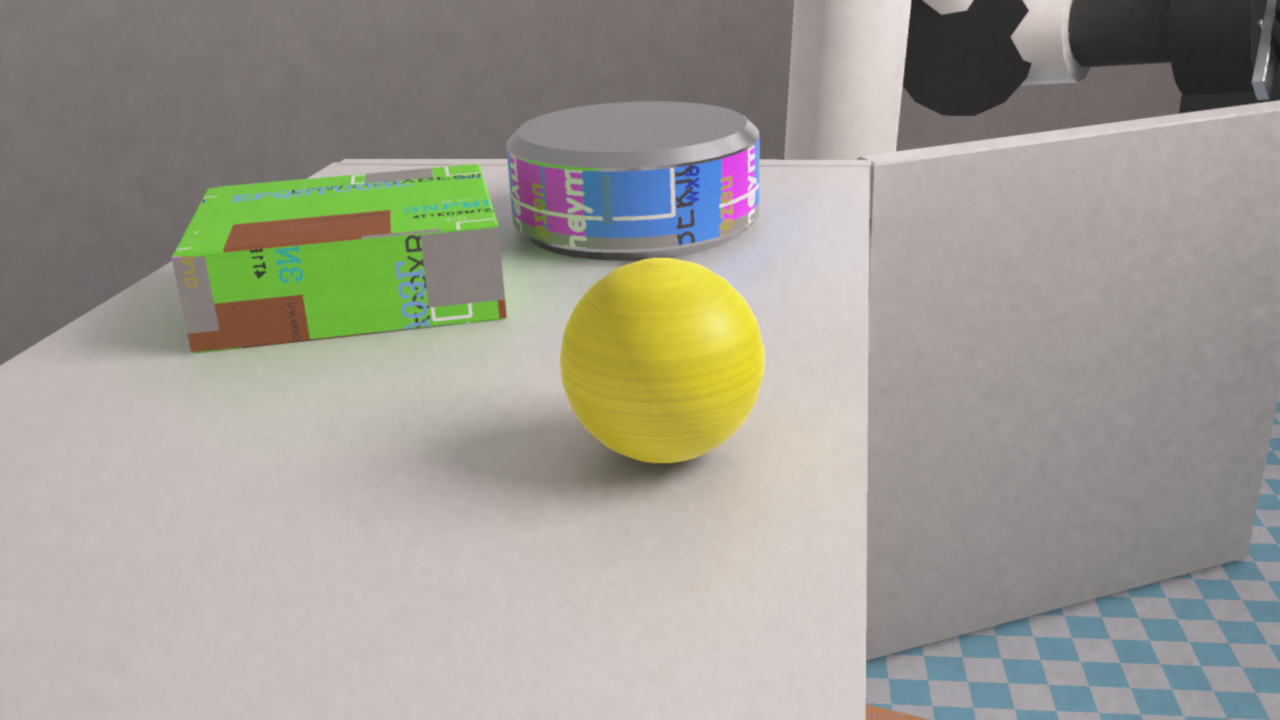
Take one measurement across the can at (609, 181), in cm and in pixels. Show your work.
Real size ≈ 8.1 cm
Opposite edges: (510, 186), (759, 175)
Size in the image = √((759 - 510)² + (186 - 175)²) = 249 px
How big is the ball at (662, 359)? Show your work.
Real size ≈ 4.1 cm
Opposite edges: (662, 258), (662, 462)
Size in the image = 462 - 258 = 204 px
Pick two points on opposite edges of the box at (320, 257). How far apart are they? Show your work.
Real size ≈ 8.5 cm
Opposite edges: (175, 273), (498, 238)
Size in the image = √((498 - 175)² + (273 - 238)²) = 325 px
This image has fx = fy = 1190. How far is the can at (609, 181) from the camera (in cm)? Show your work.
Distance from the camera = focal length · real size / size in the image = 1190 · 8.1 / 249 = 38.7 cm
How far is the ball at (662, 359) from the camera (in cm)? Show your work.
Distance from the camera = focal length · real size / size in the image = 1190 · 4.1 / 204 = 23.9 cm
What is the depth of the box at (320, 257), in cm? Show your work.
Distance from the camera = focal length · real size / size in the image = 1190 · 8.5 / 325 = 31.1 cm
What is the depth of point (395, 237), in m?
0.32
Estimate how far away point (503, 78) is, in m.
2.64
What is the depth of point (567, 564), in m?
0.22
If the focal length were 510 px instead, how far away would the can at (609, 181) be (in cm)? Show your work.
Distance from the camera = focal length · real size / size in the image = 510 · 8.1 / 249 = 16.6 cm
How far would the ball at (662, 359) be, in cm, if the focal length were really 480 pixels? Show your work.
Distance from the camera = focal length · real size / size in the image = 480 · 4.1 / 204 = 9.6 cm
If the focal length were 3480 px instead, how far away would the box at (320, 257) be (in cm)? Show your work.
Distance from the camera = focal length · real size / size in the image = 3480 · 8.5 / 325 = 91.0 cm
